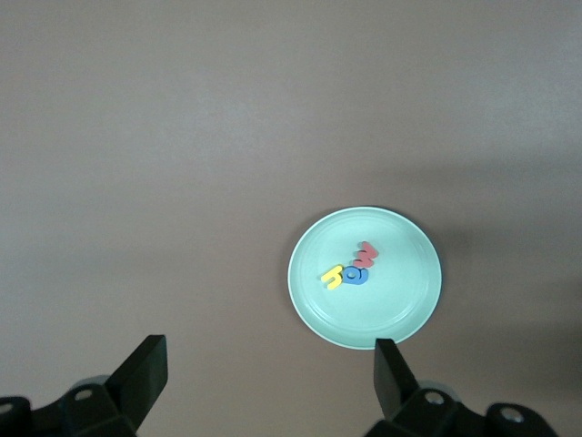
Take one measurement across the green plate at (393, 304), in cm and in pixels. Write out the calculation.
Real span: about 19.7 cm
Edges: (291, 296), (437, 258)
Apparent span = sqrt((437 - 291)^2 + (296 - 258)^2) = 151 px
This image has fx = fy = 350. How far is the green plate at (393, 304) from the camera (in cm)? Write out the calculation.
Depth = focal length * real span / apparent span = 350 * 19.7 / 151 = 45.7 cm
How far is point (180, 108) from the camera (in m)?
0.471
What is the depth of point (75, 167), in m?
0.505
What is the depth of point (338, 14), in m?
0.425
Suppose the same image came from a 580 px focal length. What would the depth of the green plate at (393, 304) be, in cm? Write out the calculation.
Depth = focal length * real span / apparent span = 580 * 19.7 / 151 = 75.7 cm
